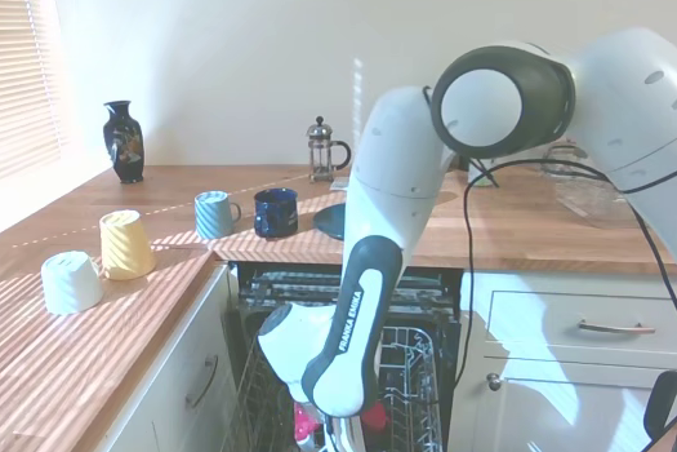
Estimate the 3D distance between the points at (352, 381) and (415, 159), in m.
0.28
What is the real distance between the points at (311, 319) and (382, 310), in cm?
15.8
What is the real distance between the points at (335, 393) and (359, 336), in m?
0.08
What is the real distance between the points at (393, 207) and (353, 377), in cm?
21.7
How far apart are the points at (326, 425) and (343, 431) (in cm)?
2.6
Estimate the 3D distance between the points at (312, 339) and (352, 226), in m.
0.21
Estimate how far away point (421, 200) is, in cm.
60.4
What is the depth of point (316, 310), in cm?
75.8
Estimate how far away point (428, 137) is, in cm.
56.8
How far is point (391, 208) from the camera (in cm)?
60.2
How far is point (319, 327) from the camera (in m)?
0.74
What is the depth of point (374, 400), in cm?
65.3
